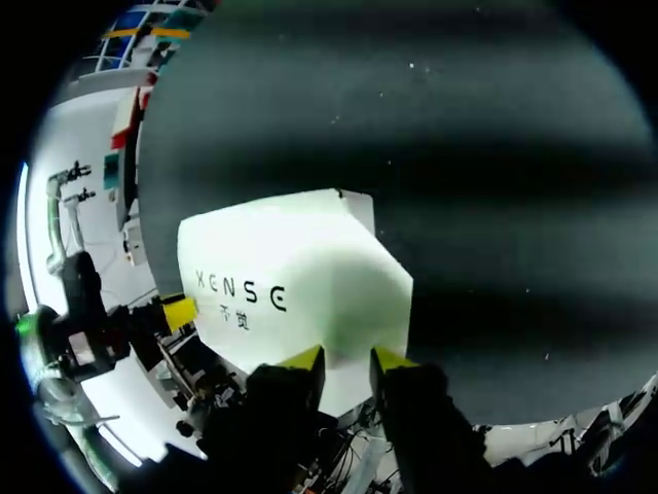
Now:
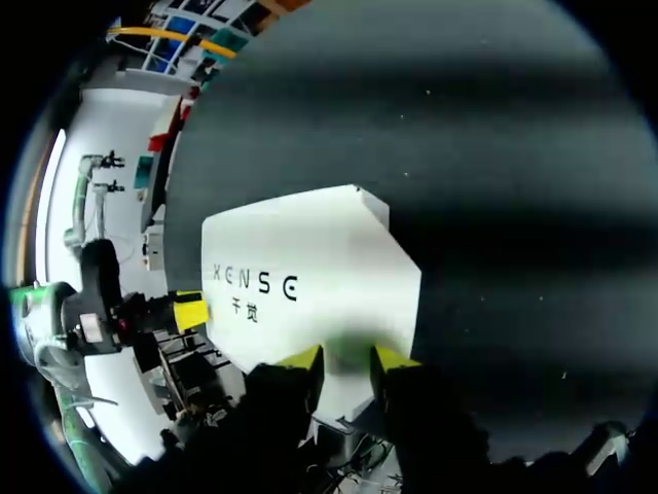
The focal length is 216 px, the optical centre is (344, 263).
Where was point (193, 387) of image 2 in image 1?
[198, 371]
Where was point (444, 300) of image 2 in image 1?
[433, 301]
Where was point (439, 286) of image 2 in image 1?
[428, 289]
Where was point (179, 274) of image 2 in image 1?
[163, 272]
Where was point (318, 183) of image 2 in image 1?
[291, 181]
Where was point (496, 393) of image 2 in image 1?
[484, 378]
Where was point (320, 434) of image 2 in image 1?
hidden
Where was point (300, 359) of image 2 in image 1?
on the gripper
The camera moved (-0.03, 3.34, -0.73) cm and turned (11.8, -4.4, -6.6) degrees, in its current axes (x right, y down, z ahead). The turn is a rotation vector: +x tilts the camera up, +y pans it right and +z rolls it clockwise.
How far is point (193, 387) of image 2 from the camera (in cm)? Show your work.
Same point in image 1: (198, 371)
Lens distortion: too large to triangulate
Depth by eye ≈ 194.2 cm
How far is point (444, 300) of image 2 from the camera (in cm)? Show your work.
Same point in image 1: (433, 301)
Lens distortion: too large to triangulate
Depth by eye ≈ 12.2 cm
